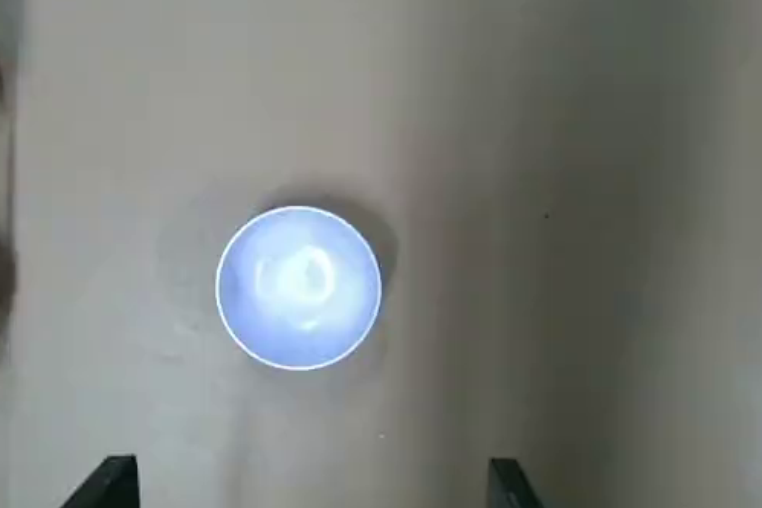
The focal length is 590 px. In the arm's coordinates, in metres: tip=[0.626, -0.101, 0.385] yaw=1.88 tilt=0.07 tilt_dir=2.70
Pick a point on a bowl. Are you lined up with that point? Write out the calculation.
Bowl: pixel (300, 281)
Going straight down, the gripper lands at: (326, 298)
Error right in the image ~ -0.025 m
Error up in the image ~ 0.015 m
Image right, in the arm's axes = (cos(yaw), sin(yaw)) = (cos(1.88), sin(1.88)) = (-0.304, 0.953)
Image up, in the arm's axes = (-sin(yaw), cos(yaw)) = (-0.953, -0.304)
Move = error right * image right + error up * image up = -0.025 * (-0.304, 0.953) + 0.015 * (-0.953, -0.304) = (-0.007, -0.028) m
Goal = tip + move = (0.626, -0.101) + (-0.007, -0.028) = (0.619, -0.129) m
Length of the move = sqrt((-0.007)**2 + (-0.028)**2) = 0.029 m
Lined up (within 0.02 m)? 0.029 >= 0.02, so no
